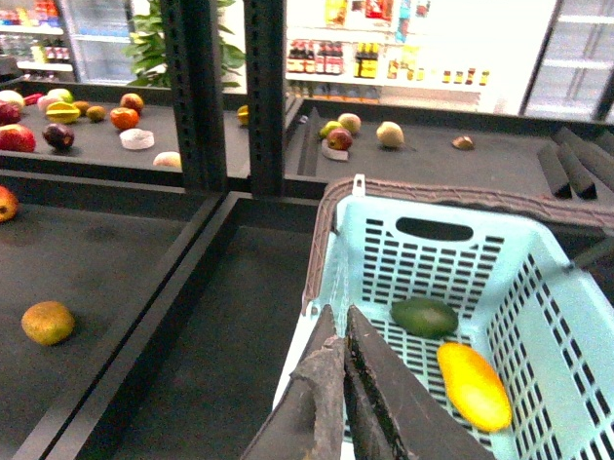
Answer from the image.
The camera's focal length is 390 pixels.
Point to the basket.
(x=539, y=288)
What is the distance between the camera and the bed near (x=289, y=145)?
This image doesn't seem to have a bed in it.
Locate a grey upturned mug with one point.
This photo doesn't show any grey upturned mug.
